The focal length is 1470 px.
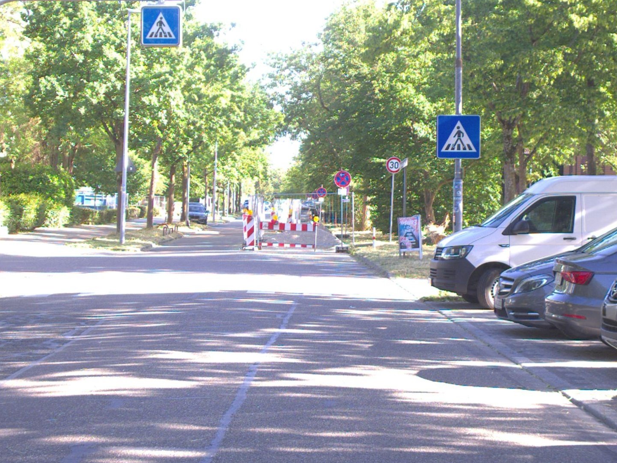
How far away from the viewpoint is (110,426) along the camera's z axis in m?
9.82

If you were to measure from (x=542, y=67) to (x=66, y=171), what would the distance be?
4605 centimetres

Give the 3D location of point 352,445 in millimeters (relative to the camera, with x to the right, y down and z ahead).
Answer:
(278, 1353, 9370)

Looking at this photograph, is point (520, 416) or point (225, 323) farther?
point (225, 323)

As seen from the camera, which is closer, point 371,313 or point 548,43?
point 371,313

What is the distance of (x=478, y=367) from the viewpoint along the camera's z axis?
47.1ft

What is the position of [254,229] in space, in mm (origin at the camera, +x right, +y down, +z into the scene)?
(-2166, -84, 58885)

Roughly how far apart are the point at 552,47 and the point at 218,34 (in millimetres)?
29015

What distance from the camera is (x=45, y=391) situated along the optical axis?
466 inches

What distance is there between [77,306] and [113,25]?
134 ft

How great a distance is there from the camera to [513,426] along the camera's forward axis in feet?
34.1

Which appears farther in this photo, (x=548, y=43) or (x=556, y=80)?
(x=548, y=43)

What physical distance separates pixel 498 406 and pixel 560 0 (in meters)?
25.7

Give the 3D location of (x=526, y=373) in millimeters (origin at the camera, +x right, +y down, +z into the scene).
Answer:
(2080, 1343, 14028)

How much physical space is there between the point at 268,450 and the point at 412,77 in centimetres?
5120

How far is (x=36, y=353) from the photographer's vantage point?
15196 millimetres

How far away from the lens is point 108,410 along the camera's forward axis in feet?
34.9

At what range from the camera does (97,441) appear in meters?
9.12

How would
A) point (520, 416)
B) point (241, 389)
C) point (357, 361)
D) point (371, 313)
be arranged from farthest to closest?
1. point (371, 313)
2. point (357, 361)
3. point (241, 389)
4. point (520, 416)

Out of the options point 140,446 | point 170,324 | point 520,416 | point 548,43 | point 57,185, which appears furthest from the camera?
point 57,185

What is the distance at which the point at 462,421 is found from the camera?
10.6 m

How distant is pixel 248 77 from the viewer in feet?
241

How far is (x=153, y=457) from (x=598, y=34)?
99.9ft
